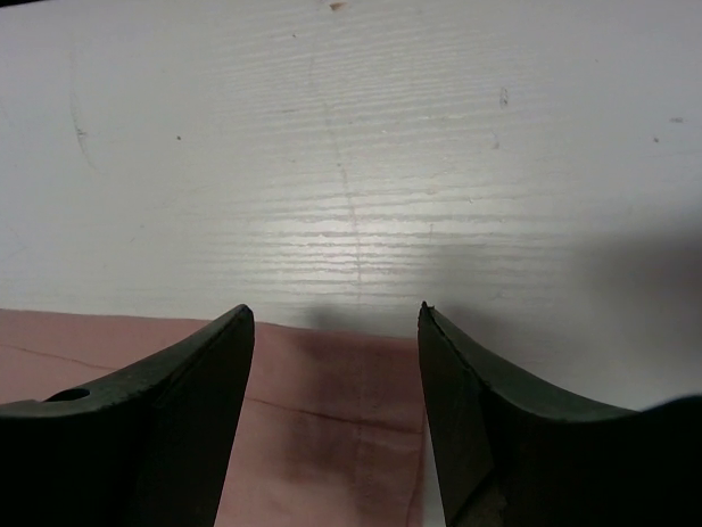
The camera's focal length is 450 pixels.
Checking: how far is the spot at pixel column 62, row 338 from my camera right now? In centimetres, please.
~21.2 centimetres
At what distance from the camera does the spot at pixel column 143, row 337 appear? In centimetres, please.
~20.4 centimetres
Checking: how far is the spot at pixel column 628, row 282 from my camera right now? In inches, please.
~6.6 inches
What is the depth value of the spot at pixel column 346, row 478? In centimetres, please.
~18.5 centimetres
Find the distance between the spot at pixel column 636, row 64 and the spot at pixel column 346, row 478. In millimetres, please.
~200 millimetres
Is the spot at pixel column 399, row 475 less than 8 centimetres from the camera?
no
